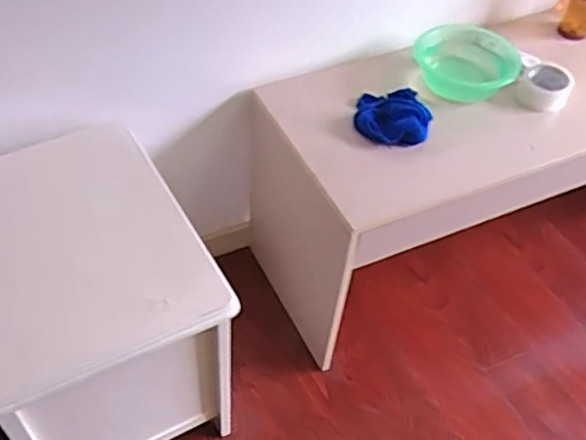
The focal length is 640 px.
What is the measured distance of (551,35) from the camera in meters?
1.567

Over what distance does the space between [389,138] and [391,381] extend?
1.765 ft

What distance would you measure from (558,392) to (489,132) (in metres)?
0.608

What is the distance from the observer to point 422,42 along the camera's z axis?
1394 mm

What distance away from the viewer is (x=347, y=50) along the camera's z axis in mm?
1594

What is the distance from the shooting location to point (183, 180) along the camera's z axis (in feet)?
4.666

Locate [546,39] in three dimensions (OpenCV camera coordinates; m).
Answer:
(0.575, -0.403, 1.557)

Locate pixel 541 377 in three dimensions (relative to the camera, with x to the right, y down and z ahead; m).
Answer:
(0.563, 0.365, 1.447)

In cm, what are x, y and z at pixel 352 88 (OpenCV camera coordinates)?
(11.5, -25.4, 132.0)

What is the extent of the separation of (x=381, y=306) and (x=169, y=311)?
69.0 cm

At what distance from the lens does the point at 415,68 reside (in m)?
1.393

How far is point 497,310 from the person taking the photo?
1.556 m

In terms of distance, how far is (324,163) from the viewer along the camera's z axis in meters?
1.217

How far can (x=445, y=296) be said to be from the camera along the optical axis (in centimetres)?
154.5

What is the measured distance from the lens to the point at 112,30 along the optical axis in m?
1.149

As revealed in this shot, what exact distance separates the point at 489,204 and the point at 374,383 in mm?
458

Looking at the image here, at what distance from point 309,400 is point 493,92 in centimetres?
72.9
